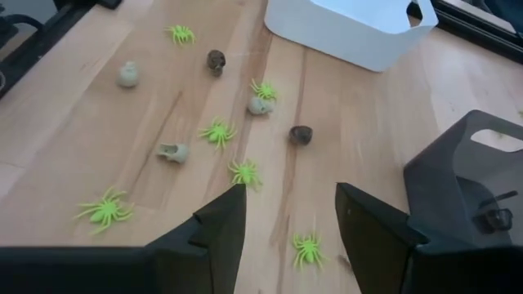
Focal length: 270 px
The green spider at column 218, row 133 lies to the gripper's left.
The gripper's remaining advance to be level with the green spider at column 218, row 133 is 13 cm.
